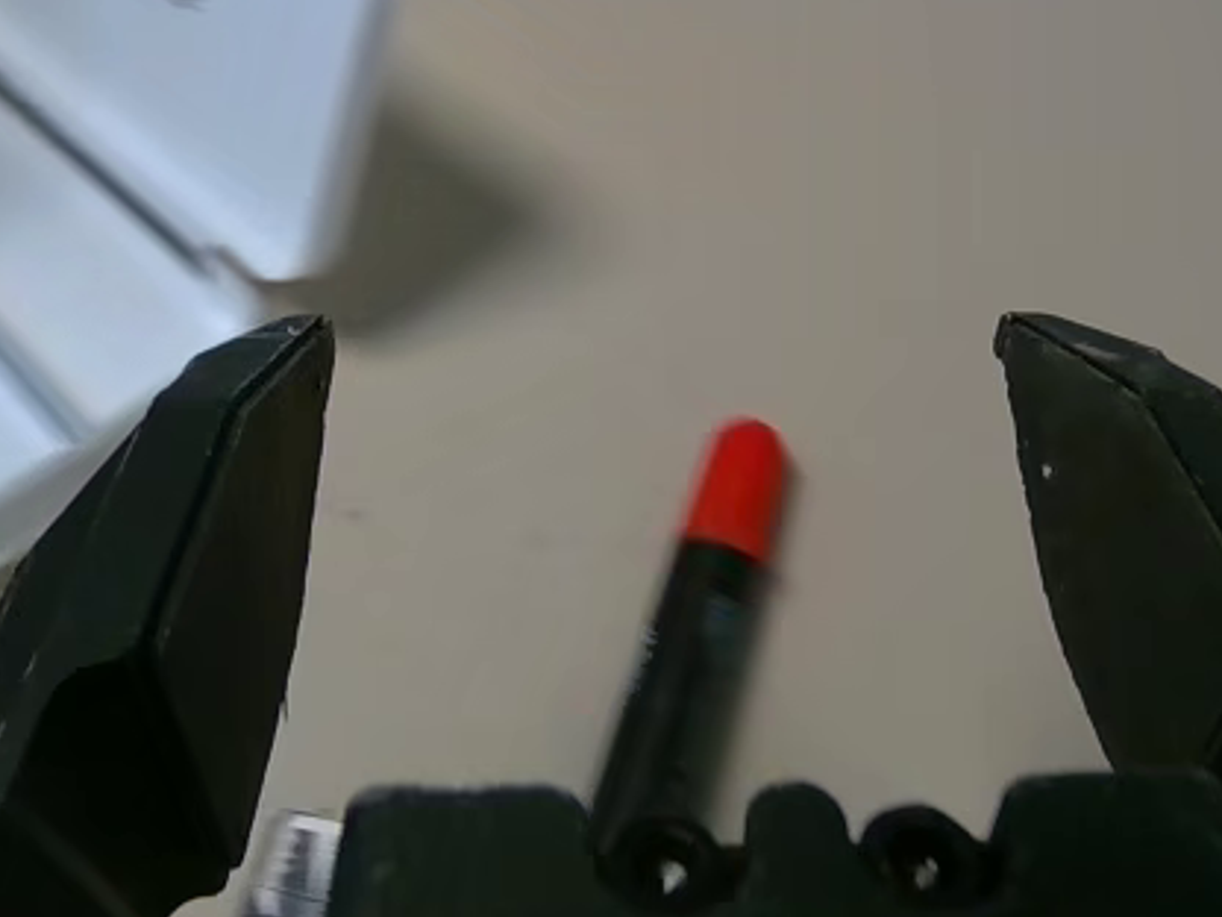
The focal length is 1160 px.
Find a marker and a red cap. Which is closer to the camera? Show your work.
Marker: pixel (674, 718), depth ≈ 19.6 cm
Red cap: pixel (741, 489), depth ≈ 22.3 cm
Depths: 19.6 < 22.3
Answer: marker
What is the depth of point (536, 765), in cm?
20.4
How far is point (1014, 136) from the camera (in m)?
0.30
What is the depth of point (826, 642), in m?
0.21
